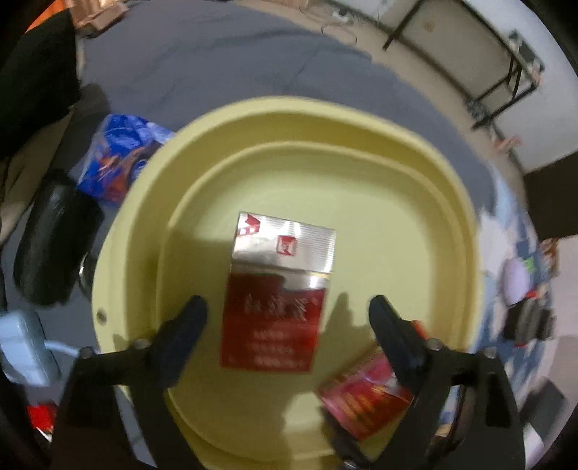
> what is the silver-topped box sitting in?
It's sitting in the pale yellow basin.
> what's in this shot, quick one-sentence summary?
Dark gripper fingers are over a pale yellow basin holding a dark red box with a silver top and another red item, with assorted clutter around it.
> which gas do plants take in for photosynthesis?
Carbon dioxide
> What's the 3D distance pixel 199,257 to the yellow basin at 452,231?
Roughly 18.6 cm.
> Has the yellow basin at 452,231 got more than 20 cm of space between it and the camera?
No.
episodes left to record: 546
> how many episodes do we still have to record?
546 episodes
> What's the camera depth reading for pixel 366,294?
Roughly 14.4 cm.
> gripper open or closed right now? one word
Open
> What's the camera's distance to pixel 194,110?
Roughly 14.5 cm.
